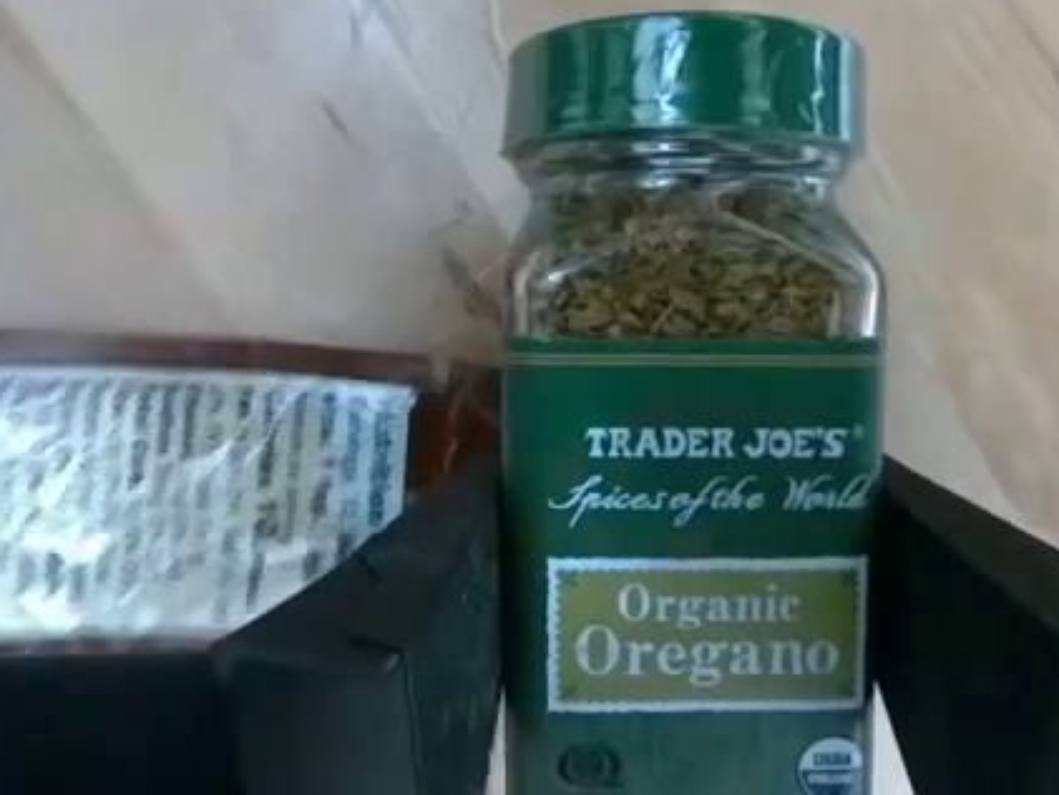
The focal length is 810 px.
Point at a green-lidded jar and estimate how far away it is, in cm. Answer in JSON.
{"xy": [690, 393], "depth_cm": 8.3}
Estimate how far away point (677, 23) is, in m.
0.083
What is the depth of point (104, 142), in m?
0.123
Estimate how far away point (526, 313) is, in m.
0.088
